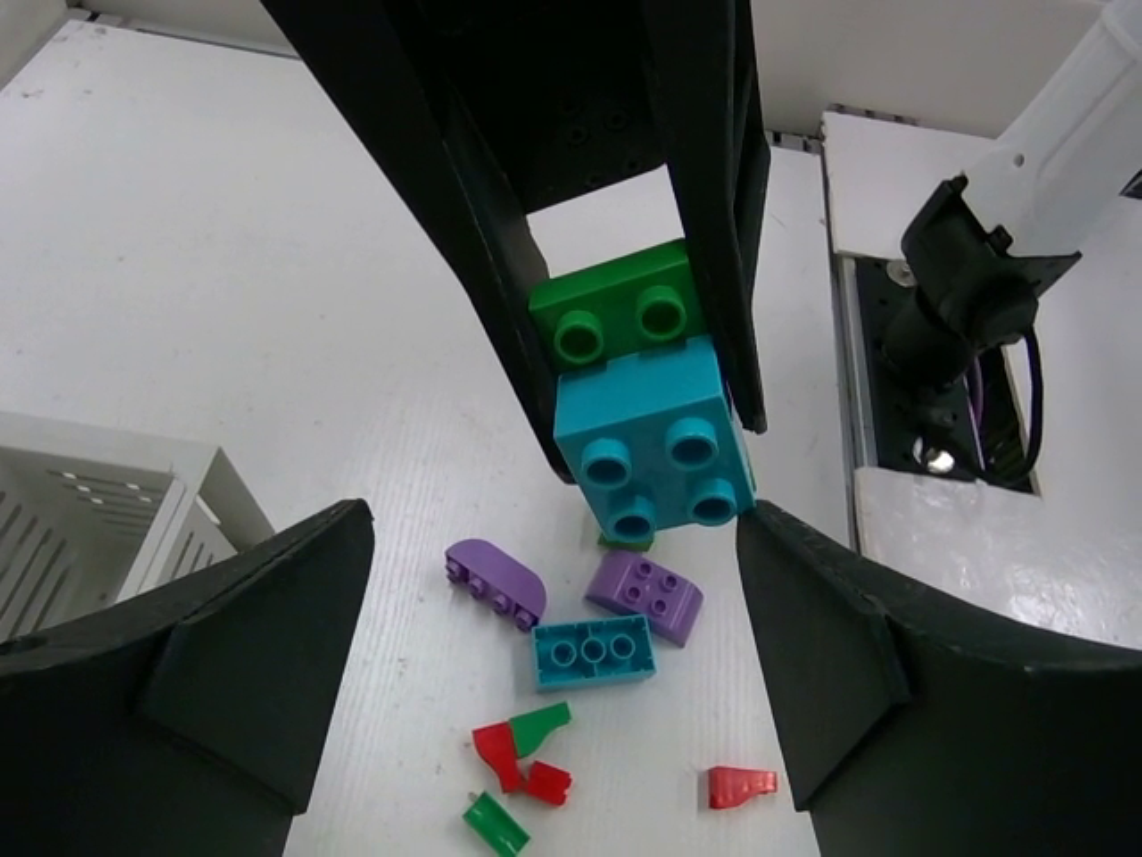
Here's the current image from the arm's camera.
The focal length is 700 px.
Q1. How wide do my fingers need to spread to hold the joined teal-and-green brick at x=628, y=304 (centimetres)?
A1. about 1.8 centimetres

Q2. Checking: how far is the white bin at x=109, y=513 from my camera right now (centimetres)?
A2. about 33.0 centimetres

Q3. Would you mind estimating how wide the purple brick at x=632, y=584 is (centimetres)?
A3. about 3.0 centimetres

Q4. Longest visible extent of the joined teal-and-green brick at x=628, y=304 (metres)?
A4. about 0.030 metres

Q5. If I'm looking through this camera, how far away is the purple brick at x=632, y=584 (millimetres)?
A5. about 393 millimetres

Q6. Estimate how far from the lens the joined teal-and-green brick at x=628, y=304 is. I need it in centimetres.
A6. about 13.0 centimetres

